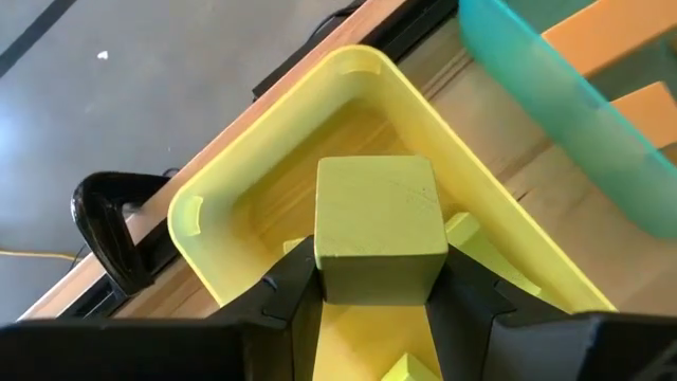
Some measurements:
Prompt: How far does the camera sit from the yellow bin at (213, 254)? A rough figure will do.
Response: 7 inches

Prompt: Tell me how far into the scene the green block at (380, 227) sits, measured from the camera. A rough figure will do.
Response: 3 inches

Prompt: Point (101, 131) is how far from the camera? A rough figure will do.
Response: 47 inches

